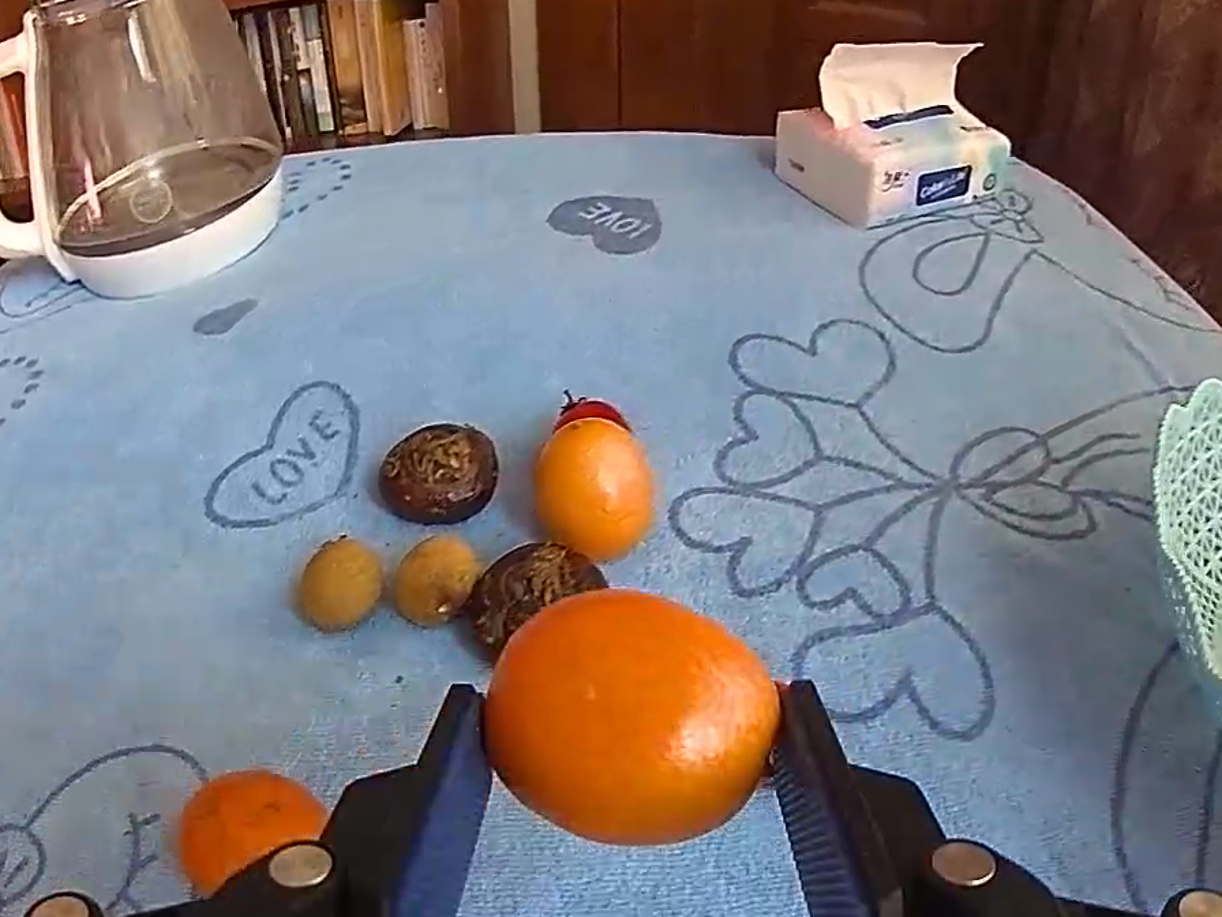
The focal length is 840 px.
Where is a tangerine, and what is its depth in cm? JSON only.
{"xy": [589, 472], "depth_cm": 25.6}
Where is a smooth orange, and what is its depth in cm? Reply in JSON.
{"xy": [628, 712], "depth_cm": 10.2}
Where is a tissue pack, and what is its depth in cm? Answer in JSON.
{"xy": [885, 146], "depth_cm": 43.7}
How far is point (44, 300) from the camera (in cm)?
40.7
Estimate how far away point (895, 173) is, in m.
0.44
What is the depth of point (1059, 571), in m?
0.27
